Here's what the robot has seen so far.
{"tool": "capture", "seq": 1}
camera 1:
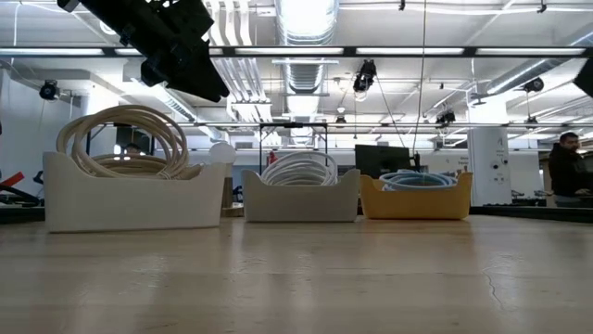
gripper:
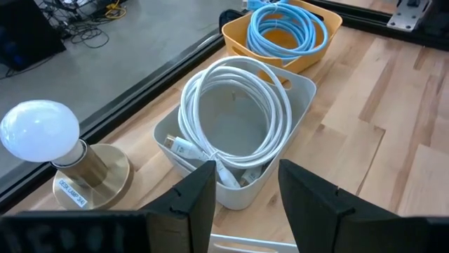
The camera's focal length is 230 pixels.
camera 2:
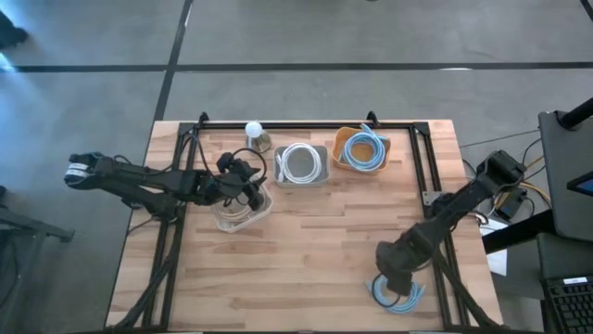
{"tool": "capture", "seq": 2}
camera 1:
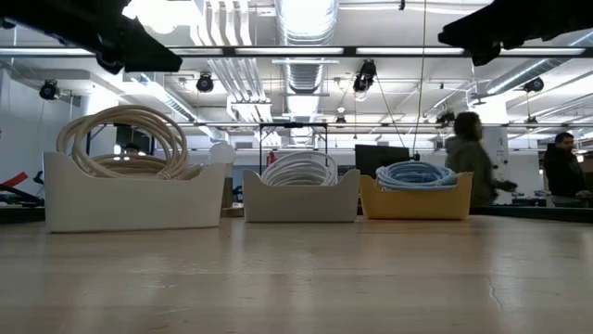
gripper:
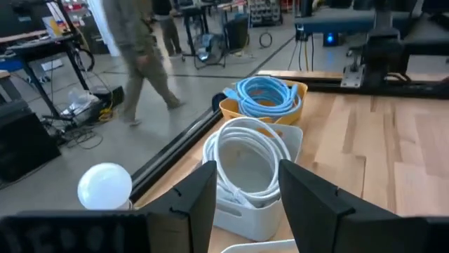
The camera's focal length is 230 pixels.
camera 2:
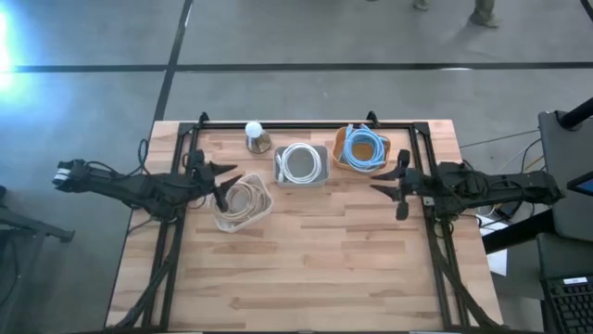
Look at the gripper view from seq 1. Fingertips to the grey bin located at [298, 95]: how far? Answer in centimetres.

25.6 cm

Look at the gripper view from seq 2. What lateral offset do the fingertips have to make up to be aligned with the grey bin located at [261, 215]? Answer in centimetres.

3.2 cm right

